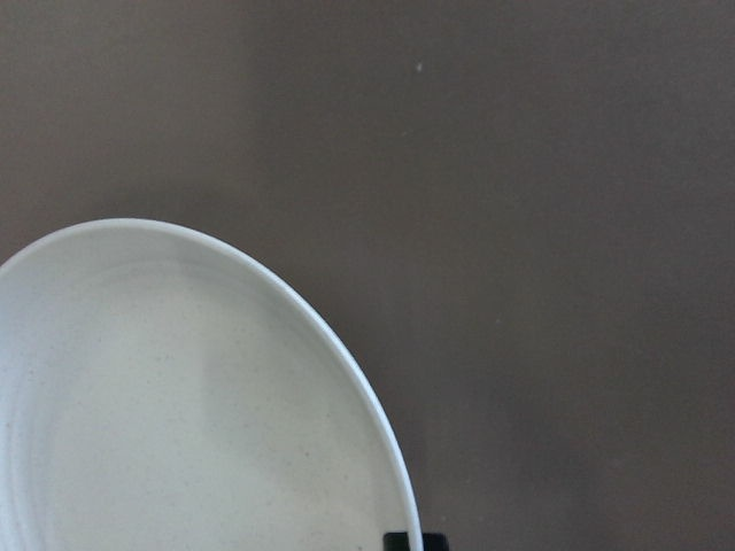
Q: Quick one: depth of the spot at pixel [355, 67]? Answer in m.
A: roughly 0.175 m
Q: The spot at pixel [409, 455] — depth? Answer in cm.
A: roughly 17.7 cm
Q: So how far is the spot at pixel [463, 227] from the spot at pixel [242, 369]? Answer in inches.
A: roughly 3.5 in
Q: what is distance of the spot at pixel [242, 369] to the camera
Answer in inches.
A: roughly 7.2 in
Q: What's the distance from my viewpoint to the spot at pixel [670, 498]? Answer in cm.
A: roughly 15.0 cm
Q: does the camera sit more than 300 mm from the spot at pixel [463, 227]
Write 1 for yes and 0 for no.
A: 0
